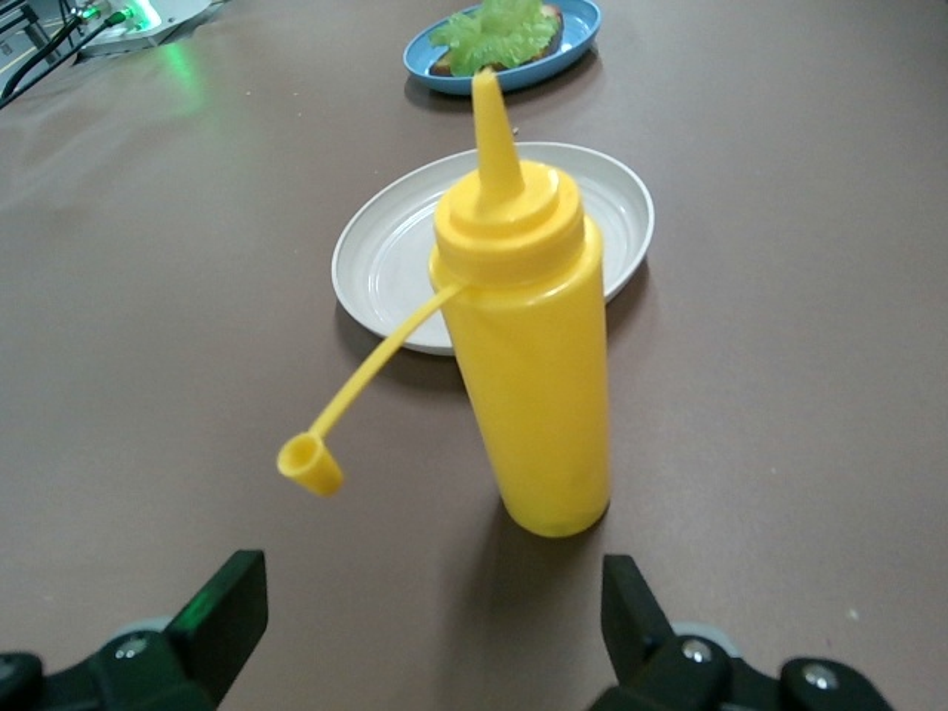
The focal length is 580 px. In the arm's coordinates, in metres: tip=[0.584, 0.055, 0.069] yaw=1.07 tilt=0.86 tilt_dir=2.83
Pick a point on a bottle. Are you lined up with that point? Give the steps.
Bottle: pixel (526, 372)
Where the gripper would land, going straight down: (490, 639)
Gap right in the picture ≈ 0.033 m
Gap up in the picture ≈ 0.038 m
Picture right, in the arm's axes = (cos(yaw), sin(yaw)) = (cos(1.07), sin(1.07)) = (0.480, 0.877)
Picture up, in the arm's axes = (-sin(yaw), cos(yaw)) = (-0.877, 0.480)
Move = gap right * picture right + gap up * picture up = 0.033 * (0.480, 0.877) + 0.038 * (-0.877, 0.480) = (-0.017, 0.047) m
New position = tip + move = (0.584, 0.055) + (-0.017, 0.047) = (0.567, 0.102) m
Length of the move = sqrt((-0.017)^2 + 0.047^2) = 0.050 m
Lined up (within 0.02 m)? 0.050 >= 0.02, so no
